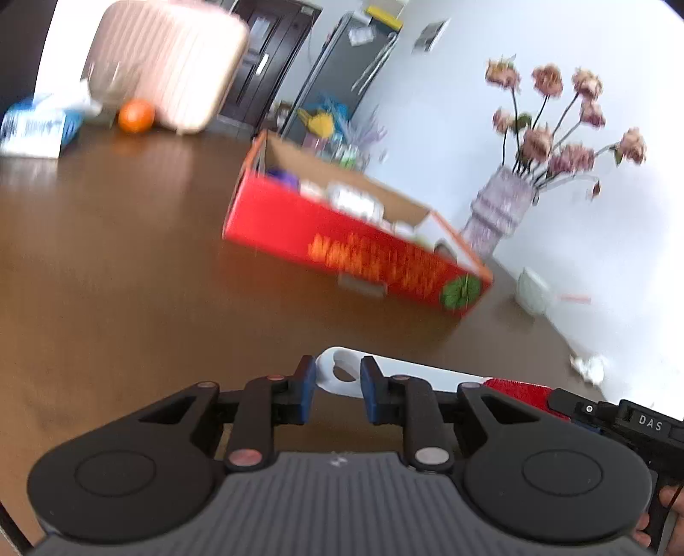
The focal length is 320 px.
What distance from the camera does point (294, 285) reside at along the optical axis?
11.14 inches

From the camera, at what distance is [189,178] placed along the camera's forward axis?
0.351 meters

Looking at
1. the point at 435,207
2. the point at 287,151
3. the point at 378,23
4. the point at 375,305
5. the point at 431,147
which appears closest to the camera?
the point at 375,305

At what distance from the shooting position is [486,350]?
1.212ft

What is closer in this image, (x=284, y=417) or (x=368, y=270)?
(x=284, y=417)

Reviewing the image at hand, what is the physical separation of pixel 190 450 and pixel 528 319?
66.9 cm

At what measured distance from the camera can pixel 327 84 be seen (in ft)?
8.395

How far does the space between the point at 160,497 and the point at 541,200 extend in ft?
3.387

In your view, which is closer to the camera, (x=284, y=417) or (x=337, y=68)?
(x=284, y=417)

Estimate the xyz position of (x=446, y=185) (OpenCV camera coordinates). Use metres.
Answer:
(0.462, -0.438, 1.287)

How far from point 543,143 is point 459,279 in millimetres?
367

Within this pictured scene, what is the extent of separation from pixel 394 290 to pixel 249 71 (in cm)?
462.2

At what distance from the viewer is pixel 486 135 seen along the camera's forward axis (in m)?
1.115

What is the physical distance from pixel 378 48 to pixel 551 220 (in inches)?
102.48

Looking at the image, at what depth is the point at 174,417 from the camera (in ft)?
0.256

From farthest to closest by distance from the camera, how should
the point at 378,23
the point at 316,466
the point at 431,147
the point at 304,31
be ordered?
the point at 304,31, the point at 378,23, the point at 431,147, the point at 316,466

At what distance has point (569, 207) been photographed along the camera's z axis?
0.701 metres

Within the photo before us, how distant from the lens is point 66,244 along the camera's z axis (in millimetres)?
176

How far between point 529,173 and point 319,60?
8.620 feet

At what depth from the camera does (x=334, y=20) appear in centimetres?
328.0

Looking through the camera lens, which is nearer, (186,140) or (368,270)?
(368,270)

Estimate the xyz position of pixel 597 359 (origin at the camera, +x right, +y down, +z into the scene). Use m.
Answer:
(0.538, 0.154, 0.497)

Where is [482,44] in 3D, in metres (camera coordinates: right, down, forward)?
(0.751, -1.281, 1.203)
